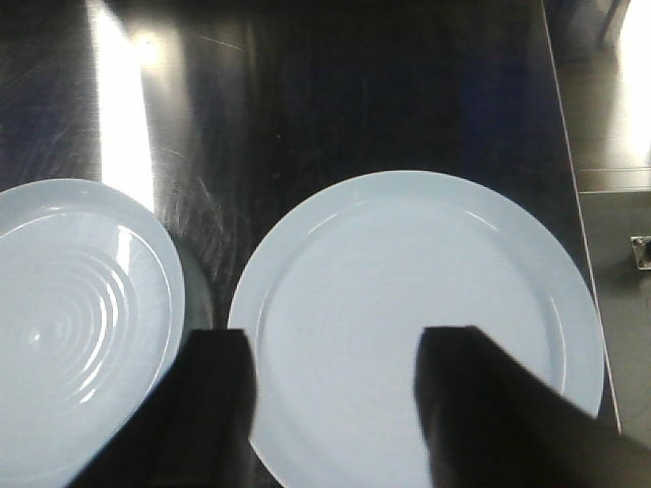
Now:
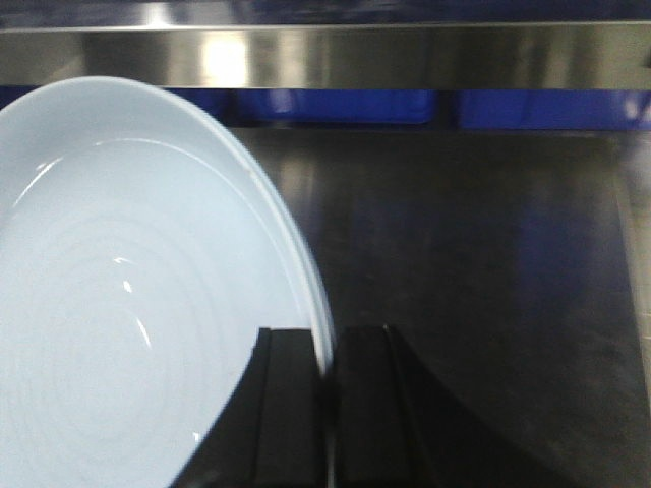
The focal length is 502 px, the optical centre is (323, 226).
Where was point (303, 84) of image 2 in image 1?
out of view
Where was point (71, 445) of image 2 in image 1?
out of view
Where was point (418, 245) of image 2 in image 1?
[325, 96]
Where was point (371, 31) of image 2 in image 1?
out of view
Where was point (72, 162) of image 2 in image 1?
out of view
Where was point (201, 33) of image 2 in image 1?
out of view
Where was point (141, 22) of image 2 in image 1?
out of view
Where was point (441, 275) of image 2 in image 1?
[351, 124]
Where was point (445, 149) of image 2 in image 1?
out of view
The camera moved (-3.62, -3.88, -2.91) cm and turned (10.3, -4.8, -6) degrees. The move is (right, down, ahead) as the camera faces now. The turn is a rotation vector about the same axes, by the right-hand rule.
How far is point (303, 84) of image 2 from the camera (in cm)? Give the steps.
Match in image 1: out of view, so can't triangulate
Depth ~ 43.0 cm
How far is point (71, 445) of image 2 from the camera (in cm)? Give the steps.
Match in image 1: out of view, so can't triangulate
Depth ~ 15.6 cm
